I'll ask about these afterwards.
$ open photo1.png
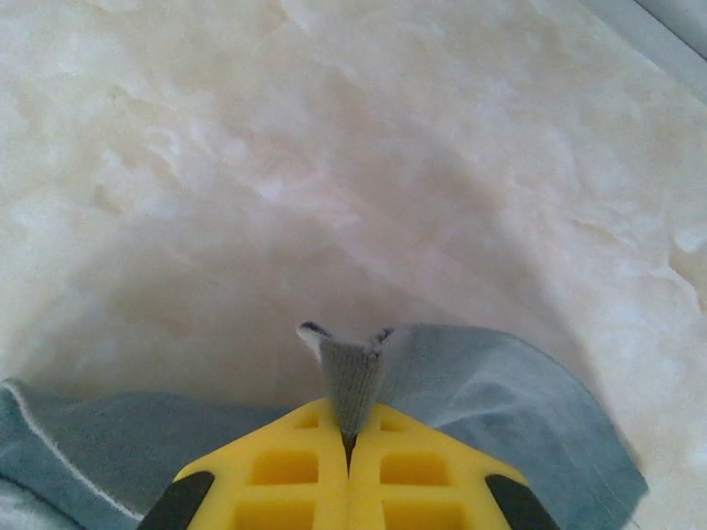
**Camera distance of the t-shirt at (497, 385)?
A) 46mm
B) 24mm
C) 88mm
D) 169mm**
D)

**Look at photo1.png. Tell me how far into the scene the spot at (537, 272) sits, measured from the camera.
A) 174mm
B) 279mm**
A)

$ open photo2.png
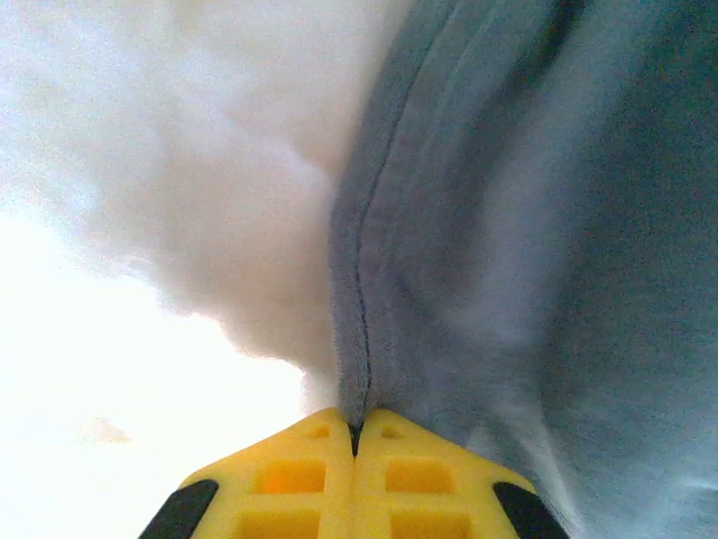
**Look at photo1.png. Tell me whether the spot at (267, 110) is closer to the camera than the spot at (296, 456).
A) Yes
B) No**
B)

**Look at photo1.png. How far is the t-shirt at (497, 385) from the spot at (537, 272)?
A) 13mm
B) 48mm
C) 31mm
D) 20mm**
B)

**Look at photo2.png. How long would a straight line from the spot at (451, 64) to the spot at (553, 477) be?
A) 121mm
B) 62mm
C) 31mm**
A)

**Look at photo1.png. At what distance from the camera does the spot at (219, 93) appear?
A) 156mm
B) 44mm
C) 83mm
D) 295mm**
A)

